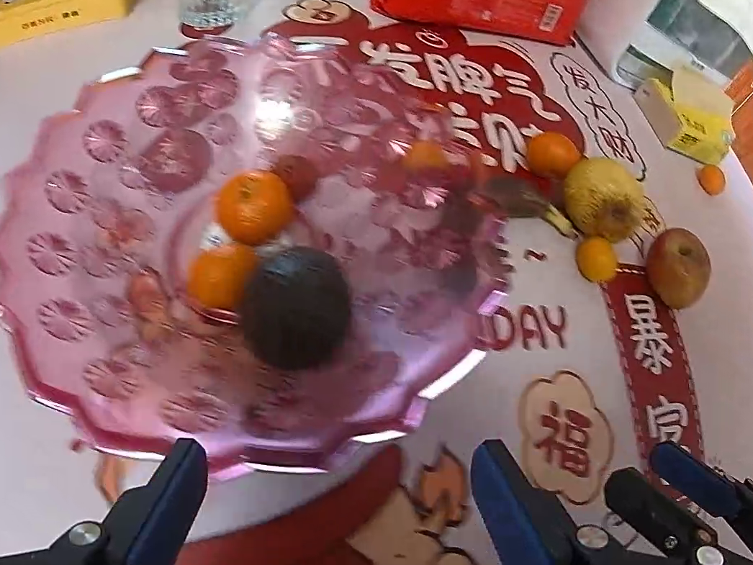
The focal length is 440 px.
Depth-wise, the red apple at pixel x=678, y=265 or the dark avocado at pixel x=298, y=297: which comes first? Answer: The dark avocado, it seems.
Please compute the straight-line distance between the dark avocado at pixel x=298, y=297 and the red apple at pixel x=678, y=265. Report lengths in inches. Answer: Estimated: 12.3 in.
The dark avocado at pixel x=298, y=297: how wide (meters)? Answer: The dark avocado at pixel x=298, y=297: about 0.050 m.
